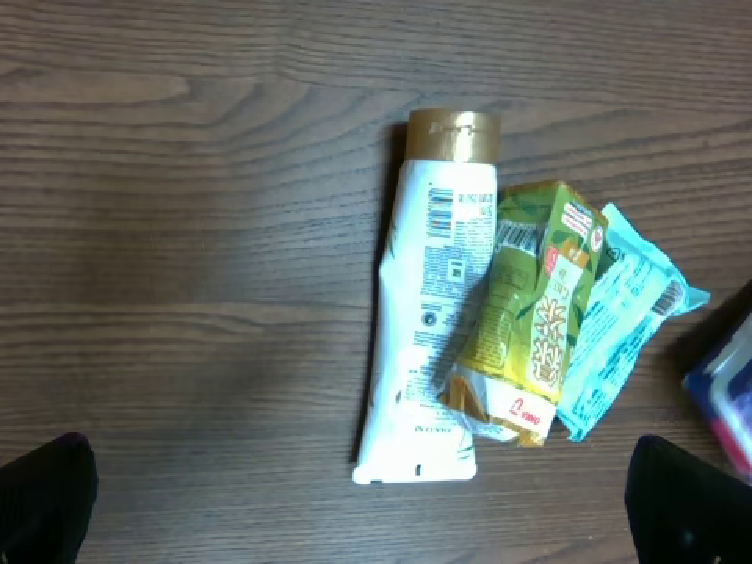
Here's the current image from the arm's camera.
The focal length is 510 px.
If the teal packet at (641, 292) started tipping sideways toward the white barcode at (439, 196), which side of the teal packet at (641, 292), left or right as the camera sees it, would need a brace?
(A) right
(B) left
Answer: B
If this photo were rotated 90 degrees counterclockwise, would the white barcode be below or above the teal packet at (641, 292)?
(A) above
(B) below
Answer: B
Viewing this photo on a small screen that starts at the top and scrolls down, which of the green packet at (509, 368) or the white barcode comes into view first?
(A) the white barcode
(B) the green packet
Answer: A
